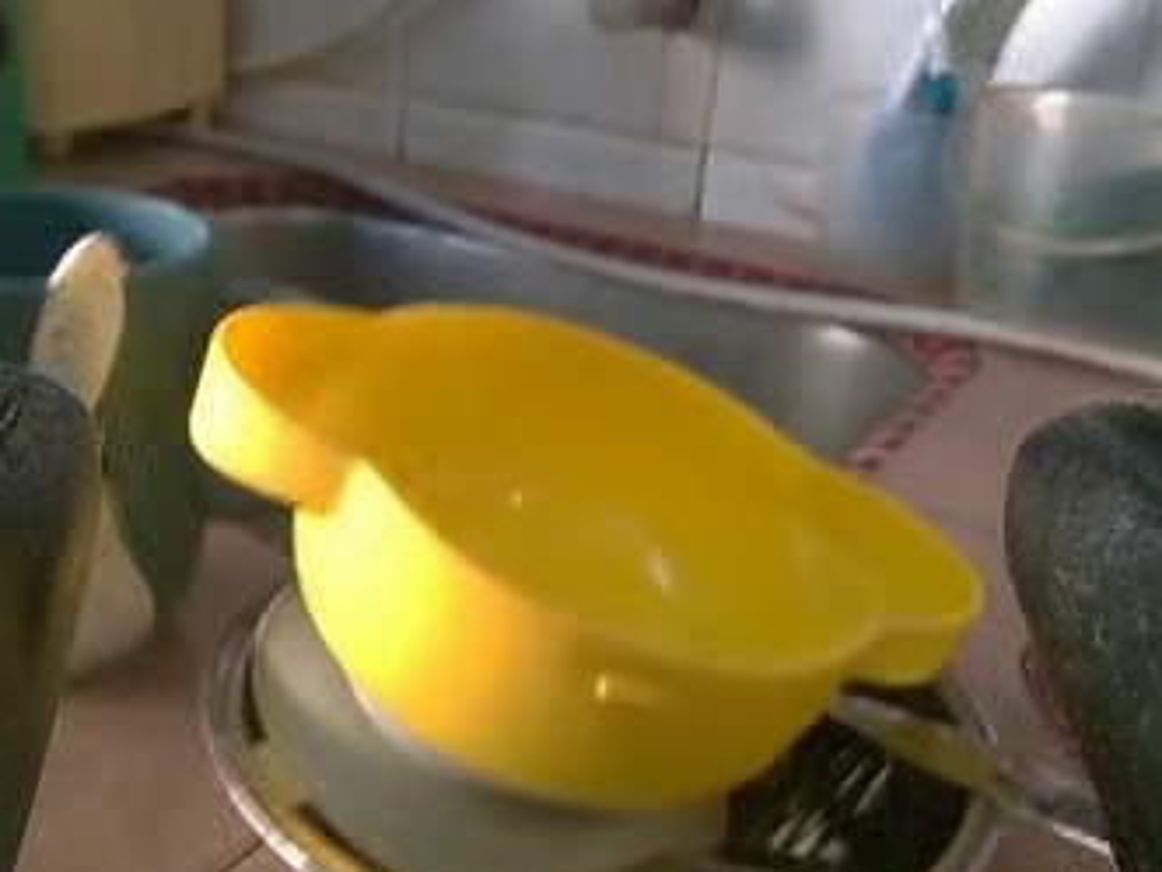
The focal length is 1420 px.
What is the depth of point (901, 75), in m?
0.581
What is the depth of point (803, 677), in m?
0.216
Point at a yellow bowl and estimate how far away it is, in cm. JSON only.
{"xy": [572, 565], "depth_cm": 27.7}
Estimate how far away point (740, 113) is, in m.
0.690
